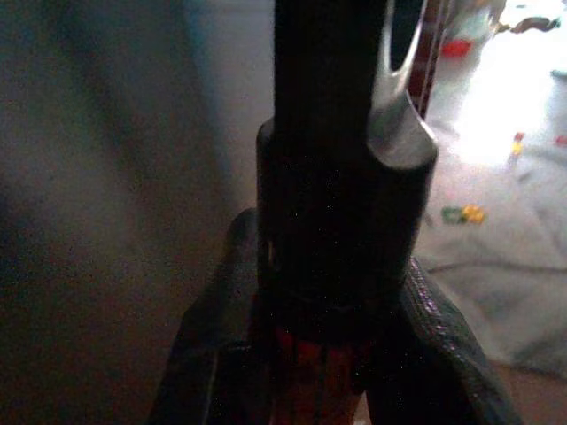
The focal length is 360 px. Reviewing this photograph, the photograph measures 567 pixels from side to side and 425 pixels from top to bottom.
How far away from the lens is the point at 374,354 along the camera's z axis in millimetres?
66

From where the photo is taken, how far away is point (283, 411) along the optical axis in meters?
0.08

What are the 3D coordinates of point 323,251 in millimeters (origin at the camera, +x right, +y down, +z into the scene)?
(6, 6, 55)

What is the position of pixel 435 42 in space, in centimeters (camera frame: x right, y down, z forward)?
(20.1, -22.7, 48.5)

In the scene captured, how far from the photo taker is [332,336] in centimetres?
6.1

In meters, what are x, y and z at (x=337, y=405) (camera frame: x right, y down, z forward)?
(0.010, 0.039, 0.073)

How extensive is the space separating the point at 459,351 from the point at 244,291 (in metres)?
0.04

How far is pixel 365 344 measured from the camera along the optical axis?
6.4cm

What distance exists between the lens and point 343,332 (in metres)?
0.06

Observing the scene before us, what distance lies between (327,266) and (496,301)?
110.4cm

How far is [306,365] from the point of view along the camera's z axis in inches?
2.58

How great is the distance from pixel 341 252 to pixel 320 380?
0.03m

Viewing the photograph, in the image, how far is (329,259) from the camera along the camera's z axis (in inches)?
2.16

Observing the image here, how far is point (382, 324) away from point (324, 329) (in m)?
0.01

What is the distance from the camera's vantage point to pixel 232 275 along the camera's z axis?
0.07 meters

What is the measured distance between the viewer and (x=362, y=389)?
0.240ft
